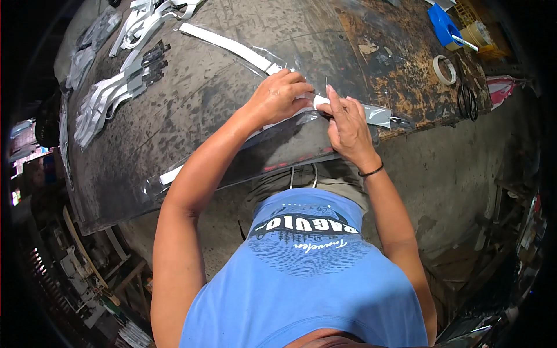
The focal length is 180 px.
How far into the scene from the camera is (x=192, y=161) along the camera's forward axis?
275 millimetres

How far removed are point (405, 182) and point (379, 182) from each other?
1.09 meters

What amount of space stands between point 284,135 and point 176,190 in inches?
9.44

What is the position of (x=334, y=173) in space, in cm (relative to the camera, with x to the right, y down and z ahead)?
(15.9, -1.2, 51.0)

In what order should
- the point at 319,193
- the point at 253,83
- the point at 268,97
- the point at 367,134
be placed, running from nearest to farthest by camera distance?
the point at 268,97
the point at 367,134
the point at 253,83
the point at 319,193

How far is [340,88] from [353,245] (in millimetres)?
308

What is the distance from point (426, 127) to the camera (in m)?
0.34

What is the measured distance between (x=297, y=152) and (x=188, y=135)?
0.27m

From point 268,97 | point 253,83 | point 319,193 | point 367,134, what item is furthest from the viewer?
point 319,193

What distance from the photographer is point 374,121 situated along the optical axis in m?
0.33

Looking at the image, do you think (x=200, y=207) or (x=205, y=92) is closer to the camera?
(x=200, y=207)

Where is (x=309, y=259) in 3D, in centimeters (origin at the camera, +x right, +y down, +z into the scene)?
(4.0, 11.3, 22.5)

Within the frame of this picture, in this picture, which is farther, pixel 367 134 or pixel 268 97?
pixel 367 134

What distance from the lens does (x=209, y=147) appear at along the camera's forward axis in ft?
0.92

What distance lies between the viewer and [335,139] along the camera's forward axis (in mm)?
322

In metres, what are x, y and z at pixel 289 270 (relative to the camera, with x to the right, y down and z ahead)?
(0.011, 0.117, 0.202)

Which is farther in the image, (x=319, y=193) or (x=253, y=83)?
(x=319, y=193)

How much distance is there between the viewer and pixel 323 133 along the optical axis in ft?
1.17

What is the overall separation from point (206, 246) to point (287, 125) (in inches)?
56.67

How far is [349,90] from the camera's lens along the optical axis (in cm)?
33.1

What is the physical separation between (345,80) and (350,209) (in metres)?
0.33

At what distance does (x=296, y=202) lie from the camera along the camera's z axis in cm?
40.0

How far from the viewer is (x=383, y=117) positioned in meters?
0.32
